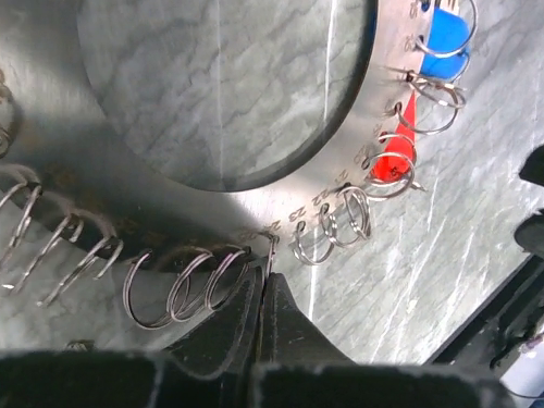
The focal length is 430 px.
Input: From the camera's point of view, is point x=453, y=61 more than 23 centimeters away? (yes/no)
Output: no
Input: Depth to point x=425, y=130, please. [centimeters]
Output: I'd say 18.2 centimeters.
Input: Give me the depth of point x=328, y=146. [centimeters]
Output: 14.8 centimeters, roughly.
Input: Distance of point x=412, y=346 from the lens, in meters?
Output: The depth is 0.261 meters.
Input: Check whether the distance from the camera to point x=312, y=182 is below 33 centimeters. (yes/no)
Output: yes
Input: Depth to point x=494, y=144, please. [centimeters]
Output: Roughly 22.3 centimeters.
